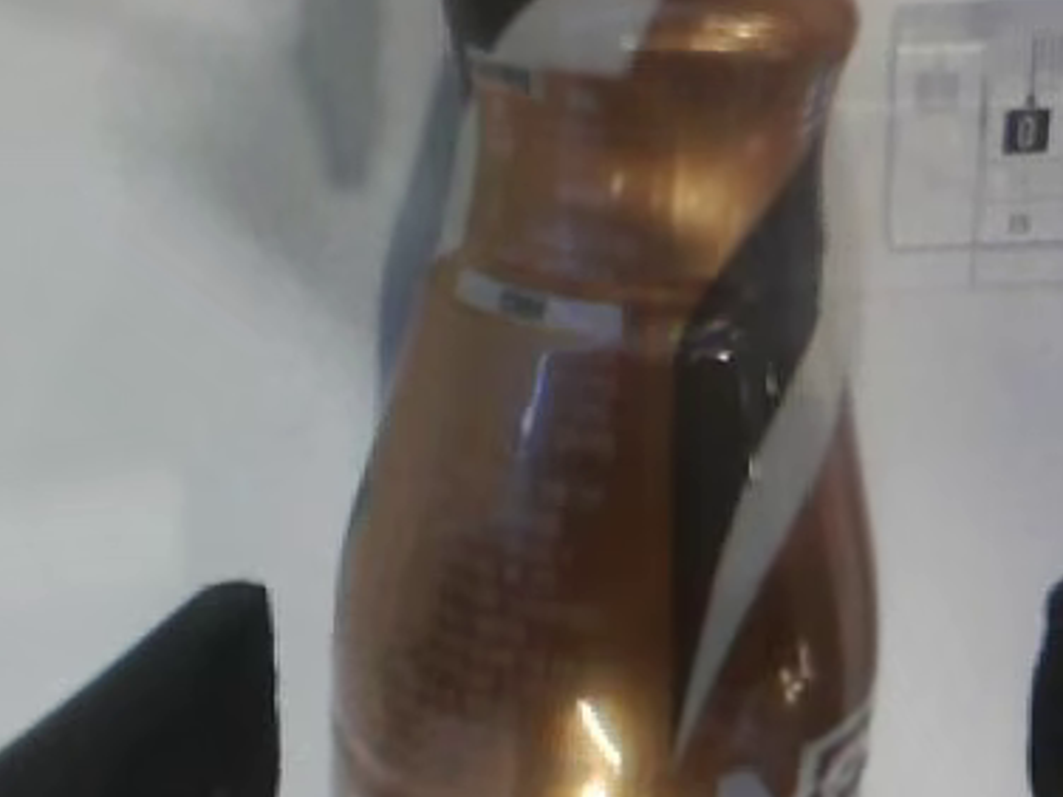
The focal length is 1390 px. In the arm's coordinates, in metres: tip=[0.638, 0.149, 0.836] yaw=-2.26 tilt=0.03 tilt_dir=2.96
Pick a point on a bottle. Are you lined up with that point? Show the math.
Bottle: pixel (606, 671)
Where the gripper would land: (655, 656)
Gap right in the image ≈ -0.004 m
Gap up in the image ≈ -0.001 m
Image right, in the arm's axes = (cos(yaw), sin(yaw)) = (cos(-2.26), sin(-2.26)) = (-0.636, -0.772)
Image up, in the arm's axes = (-sin(yaw), cos(yaw)) = (0.772, -0.636)
Move = gap right × image right + gap up × image up = -0.004 × (-0.636, -0.772) + (-0.001) × (0.772, -0.636) = (0.002, 0.004) m
New position = tip + move = (0.638, 0.149) + (0.002, 0.004) = (0.640, 0.153) m
Distance to move = √(0.002² + 0.004²) = 0.004 m
Lined up (within 0.02 m)? 0.004 < 0.02, so yes
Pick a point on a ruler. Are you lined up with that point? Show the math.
Ruler: pixel (1033, 128)
Where the gripper would land: (655, 656)
Gap right in the image ≈ 0.044 m
Gap up in the image ≈ 0.034 m
Image right, in the arm's axes = (cos(yaw), sin(yaw)) = (cos(-2.26), sin(-2.26)) = (-0.636, -0.772)
Image up, in the arm's axes = (-sin(yaw), cos(yaw)) = (0.772, -0.636)
Move = gap right × image right + gap up × image up = 0.044 × (-0.636, -0.772) + 0.034 × (0.772, -0.636) = (-0.002, -0.056) m
New position = tip + move = (0.638, 0.149) + (-0.002, -0.056) = (0.636, 0.093) m
Distance to move = √((-0.002)² + (-0.056)²) = 0.056 m
Lined up (within 0.02 m)? 0.056 ≥ 0.02, so no
